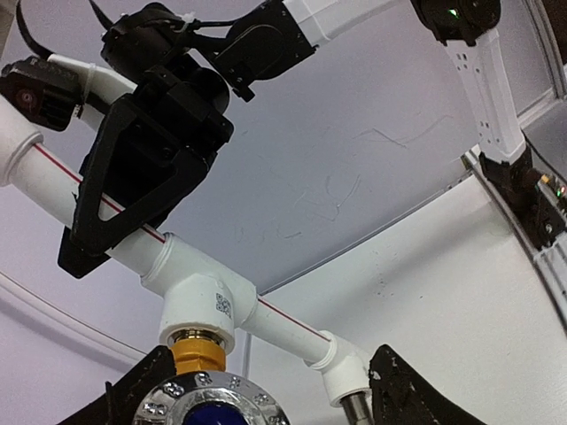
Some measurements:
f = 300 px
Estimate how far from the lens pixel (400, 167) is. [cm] 61.2 centimetres
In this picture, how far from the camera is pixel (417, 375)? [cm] 7.0 centimetres
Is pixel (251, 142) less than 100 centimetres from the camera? Yes
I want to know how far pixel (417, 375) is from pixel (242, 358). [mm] 818 millimetres
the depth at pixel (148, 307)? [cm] 67.3 centimetres
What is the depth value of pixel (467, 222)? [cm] 52.0 centimetres
